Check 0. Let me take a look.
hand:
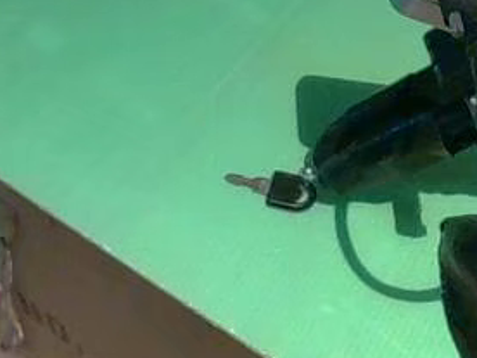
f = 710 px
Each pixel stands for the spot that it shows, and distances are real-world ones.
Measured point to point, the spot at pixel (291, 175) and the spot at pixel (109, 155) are 0.088 metres apart.
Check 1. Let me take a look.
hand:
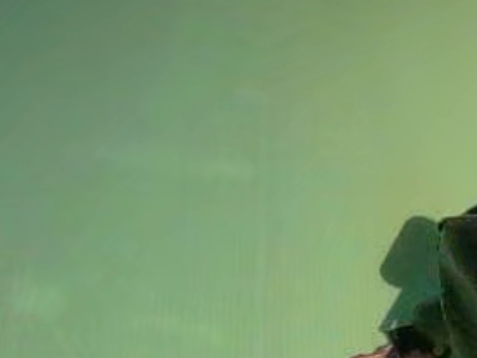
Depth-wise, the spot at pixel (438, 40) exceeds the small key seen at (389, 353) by 0.165 metres.
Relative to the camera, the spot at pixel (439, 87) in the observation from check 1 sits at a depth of 0.428 metres.
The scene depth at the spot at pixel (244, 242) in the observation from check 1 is 0.335 metres.
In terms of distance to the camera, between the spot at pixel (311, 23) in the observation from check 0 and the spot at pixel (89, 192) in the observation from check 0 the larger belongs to the spot at pixel (311, 23) in the observation from check 0.
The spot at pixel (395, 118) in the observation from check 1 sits 0.406 metres from the camera.
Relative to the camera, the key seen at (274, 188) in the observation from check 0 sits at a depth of 0.334 metres.
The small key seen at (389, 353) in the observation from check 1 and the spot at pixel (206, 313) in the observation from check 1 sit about 0.078 metres from each other.
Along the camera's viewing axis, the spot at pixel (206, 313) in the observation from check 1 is 0.304 metres out.
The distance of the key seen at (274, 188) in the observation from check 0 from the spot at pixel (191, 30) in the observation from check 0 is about 0.114 metres.
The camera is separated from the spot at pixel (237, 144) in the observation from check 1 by 0.383 metres.
